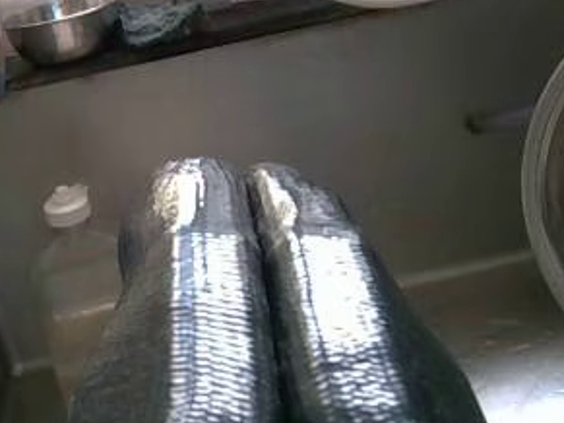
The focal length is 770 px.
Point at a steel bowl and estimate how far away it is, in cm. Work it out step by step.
Location: (66, 30)
Opposite edges: (15, 44), (118, 16)
Size in pixels = √((118 - 15)² + (44 - 16)²) = 107 px
Physical size ≈ 7.4 cm
Distance = focal length × physical size / size in pixels = 770 × 7.4 / 107 = 53.3 cm
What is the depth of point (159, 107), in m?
0.549
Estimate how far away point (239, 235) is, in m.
0.075
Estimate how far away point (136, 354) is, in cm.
6.3
